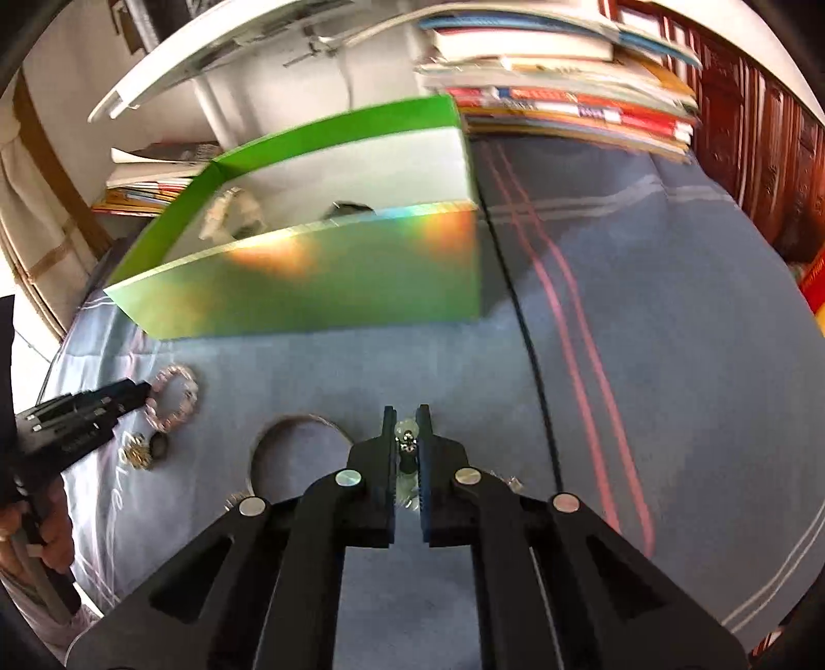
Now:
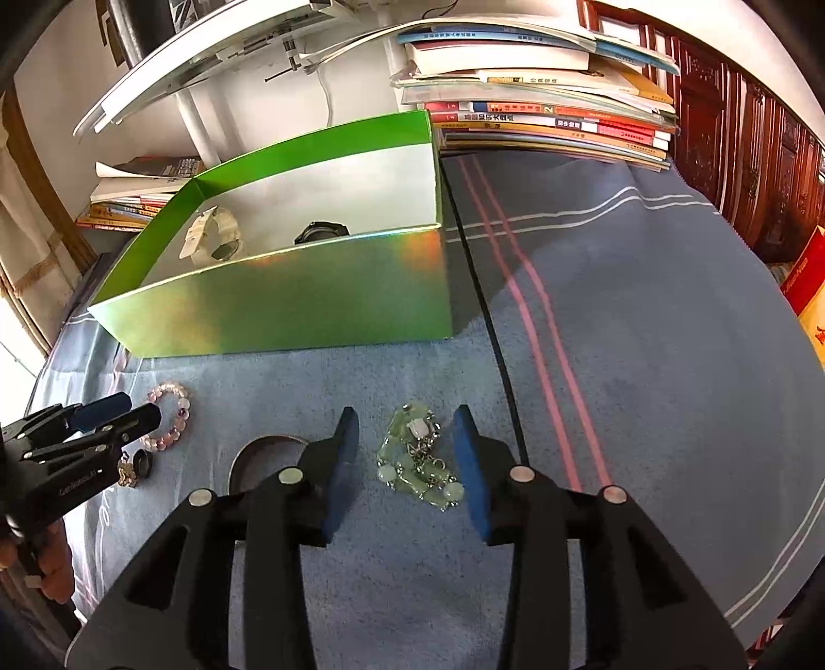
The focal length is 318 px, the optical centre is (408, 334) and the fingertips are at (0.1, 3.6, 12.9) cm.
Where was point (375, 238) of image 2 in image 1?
[401, 219]
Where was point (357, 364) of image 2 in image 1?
[381, 344]
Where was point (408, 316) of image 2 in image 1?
[434, 297]
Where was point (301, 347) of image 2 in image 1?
[324, 327]
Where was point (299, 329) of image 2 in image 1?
[322, 309]
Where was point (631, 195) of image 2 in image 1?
[654, 186]
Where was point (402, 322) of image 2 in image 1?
[428, 303]
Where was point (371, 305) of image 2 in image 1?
[396, 286]
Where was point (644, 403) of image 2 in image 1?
[667, 391]
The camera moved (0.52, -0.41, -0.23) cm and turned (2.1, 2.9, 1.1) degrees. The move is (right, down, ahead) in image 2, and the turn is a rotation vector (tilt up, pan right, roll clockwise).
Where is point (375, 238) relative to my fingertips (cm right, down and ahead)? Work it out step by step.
In image 1: (401, 219)
Lens distortion: small
Without the rotation = (401, 219) rotated by (-2.1, -2.9, -1.1) degrees = (383, 232)
Shift in x = 383 − 375 = 8 px, too small to triangulate
Depth by eye ≈ 11.7 cm
Right of the camera ≈ -1.2 cm
Down from the camera ≈ -3.7 cm
Offset = (right, down, depth) − fingertips = (-1.2, -3.7, 11.7) − (0.1, 3.6, 12.9) = (-1.3, -7.3, -1.2) cm
Would the fingertips close on that exact spot? no
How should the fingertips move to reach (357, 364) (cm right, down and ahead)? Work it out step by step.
In image 1: (381, 344)
Lens distortion: small
Without the rotation = (381, 344) rotated by (-2.1, -2.9, -1.1) degrees = (365, 356)
Shift in x = 365 − 357 = 8 px, too small to triangulate
Depth by eye ≈ 17.3 cm
Right of the camera = (x − centre x) × depth / focal length = (357 − 408) × 17.3 / 318 = -2.8 cm
Down from the camera = (y − centre y) × depth / focal length = (364 − 334) × 17.3 / 318 = 1.6 cm
Offset = (right, down, depth) − fingertips = (-2.8, 1.6, 17.3) − (0.1, 3.6, 12.9) = (-2.9, -2.0, 4.4) cm
Would the fingertips close on that exact spot? no
